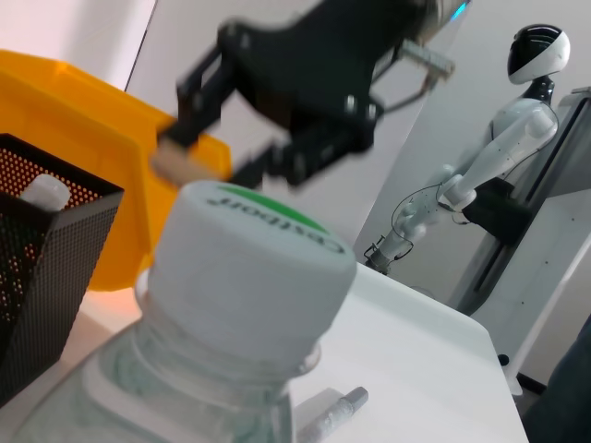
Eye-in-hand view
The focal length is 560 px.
[request] The spot at pixel column 572, row 139 is how far from the camera? In feet, please. Leave out the unit.
[reply] 6.0
[request] Which is the far one, the spot at pixel column 437, row 402 or the spot at pixel column 566, row 262?
[reply] spot at pixel column 566, row 262
[request] Is it the case that the spot at pixel column 272, row 138 is closer to the camera than the spot at pixel column 500, row 193?
[reply] yes
[request] Quick one: depth of the spot at pixel column 485, row 201? In feet, please. Leave out the unit.
[reply] 6.2
[request] Tell me the distance from the viewpoint to the spot at pixel column 407, row 290. In feet, please. Leave out the unit.
[reply] 2.4
